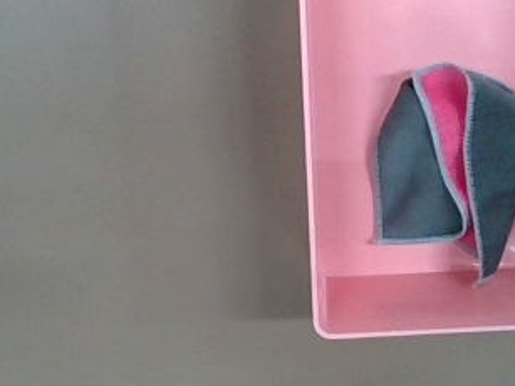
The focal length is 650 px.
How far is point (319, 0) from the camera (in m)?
0.541
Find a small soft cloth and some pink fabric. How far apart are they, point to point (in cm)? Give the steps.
Small soft cloth: pixel (458, 143), depth ≈ 54.1 cm
Pink fabric: pixel (447, 88), depth ≈ 53.3 cm
Difference across the image ≈ 4.7 cm
Depth difference = 54.1 - 53.3 = 0.8 cm
Total distance = √(difference across the image² + depth difference²) = √(4.7² + 0.8²) = 4.8 cm
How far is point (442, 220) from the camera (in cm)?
56.8
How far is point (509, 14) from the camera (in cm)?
54.2
